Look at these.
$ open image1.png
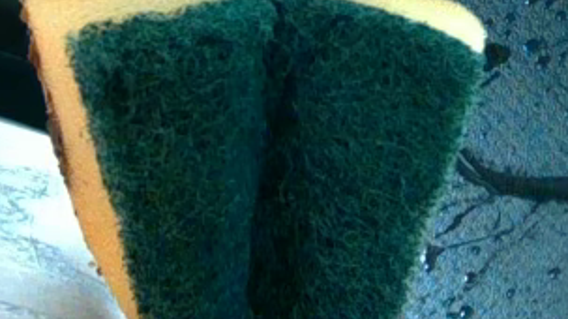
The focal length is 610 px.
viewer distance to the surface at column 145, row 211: 6.1 centimeters.
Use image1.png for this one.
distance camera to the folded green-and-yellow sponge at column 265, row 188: 6.8 centimeters.
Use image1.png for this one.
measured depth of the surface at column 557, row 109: 22.4 centimeters.
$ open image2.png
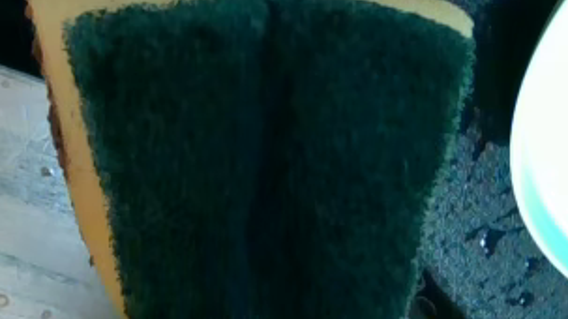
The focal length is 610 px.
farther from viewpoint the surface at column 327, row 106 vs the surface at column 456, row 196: The surface at column 456, row 196.
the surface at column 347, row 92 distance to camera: 6.3 centimeters.
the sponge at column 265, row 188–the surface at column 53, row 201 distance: 18.0 centimeters.
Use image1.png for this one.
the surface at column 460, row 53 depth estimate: 6.2 centimeters.
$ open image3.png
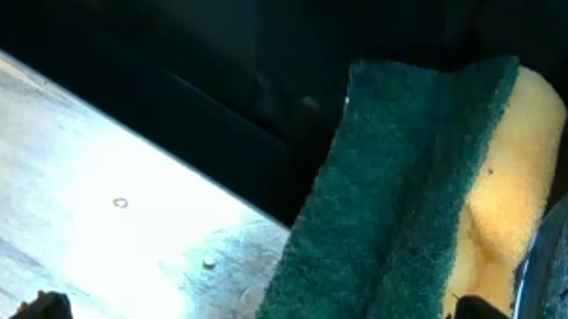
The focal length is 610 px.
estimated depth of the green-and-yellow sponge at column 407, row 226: 14.6 centimeters.
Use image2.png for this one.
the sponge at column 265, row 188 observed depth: 6.8 centimeters.
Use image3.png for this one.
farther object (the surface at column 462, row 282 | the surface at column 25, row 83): The surface at column 25, row 83.
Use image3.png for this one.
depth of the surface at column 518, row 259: 14.7 centimeters.
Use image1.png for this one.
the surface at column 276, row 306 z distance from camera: 7.3 centimeters.
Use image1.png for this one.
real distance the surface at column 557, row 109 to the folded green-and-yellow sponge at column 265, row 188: 18.7 centimeters.
